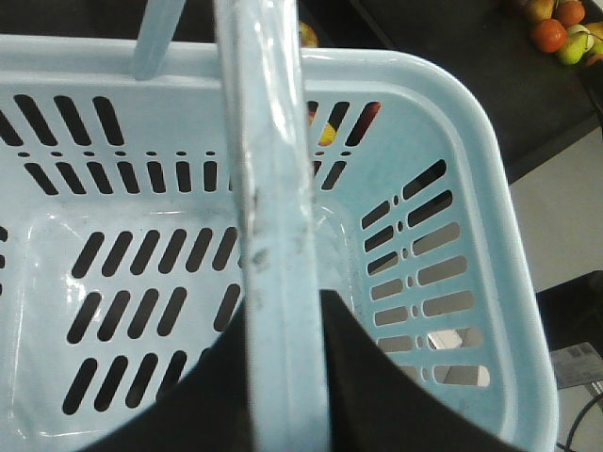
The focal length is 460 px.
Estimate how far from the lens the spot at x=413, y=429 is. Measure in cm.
6.2 cm from the camera.

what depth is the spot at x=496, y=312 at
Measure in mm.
Depth: 206 mm.

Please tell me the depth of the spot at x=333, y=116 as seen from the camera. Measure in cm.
Somewhere near 25.4 cm.

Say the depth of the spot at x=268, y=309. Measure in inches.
Roughly 3.0 in from the viewpoint.

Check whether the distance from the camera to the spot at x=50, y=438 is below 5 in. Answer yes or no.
no

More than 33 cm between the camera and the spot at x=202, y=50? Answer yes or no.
no

